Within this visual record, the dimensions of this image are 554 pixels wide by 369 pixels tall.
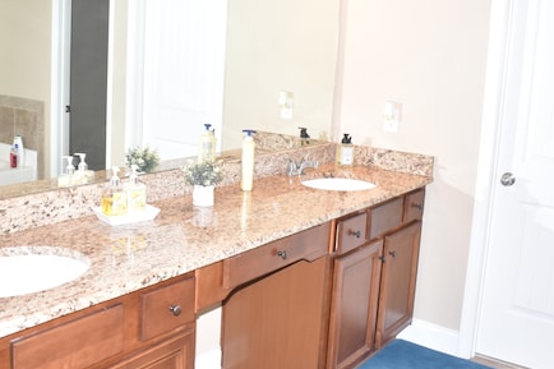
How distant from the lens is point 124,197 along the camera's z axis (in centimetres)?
215

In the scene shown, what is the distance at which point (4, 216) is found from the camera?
195cm

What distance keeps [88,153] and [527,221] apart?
6.90 feet

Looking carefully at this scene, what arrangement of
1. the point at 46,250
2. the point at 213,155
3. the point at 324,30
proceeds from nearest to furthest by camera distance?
1. the point at 46,250
2. the point at 213,155
3. the point at 324,30

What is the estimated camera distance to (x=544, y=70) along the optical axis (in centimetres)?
307

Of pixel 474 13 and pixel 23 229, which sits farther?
pixel 474 13

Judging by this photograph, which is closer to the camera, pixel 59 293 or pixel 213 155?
pixel 59 293

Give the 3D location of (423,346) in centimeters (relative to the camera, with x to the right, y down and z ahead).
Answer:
(75, 83, 347)

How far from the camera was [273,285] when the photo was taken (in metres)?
2.81

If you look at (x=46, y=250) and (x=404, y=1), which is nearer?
(x=46, y=250)

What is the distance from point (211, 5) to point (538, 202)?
5.85 feet

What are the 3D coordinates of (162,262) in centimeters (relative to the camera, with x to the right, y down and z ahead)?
(-32, 22, 181)

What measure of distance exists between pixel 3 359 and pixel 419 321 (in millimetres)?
2511

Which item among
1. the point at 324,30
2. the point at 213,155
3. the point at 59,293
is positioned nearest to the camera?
the point at 59,293

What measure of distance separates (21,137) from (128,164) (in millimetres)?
469

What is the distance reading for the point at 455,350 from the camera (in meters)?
3.40

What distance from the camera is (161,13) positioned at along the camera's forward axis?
8.06ft

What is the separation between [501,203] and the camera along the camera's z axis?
3.25 m

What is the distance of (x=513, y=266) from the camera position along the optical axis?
129 inches

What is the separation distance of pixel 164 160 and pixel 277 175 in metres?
0.80

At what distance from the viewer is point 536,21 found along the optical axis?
120 inches

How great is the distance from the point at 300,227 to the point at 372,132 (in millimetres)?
1308

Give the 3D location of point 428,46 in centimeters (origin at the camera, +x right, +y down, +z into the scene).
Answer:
(75, -68, 325)
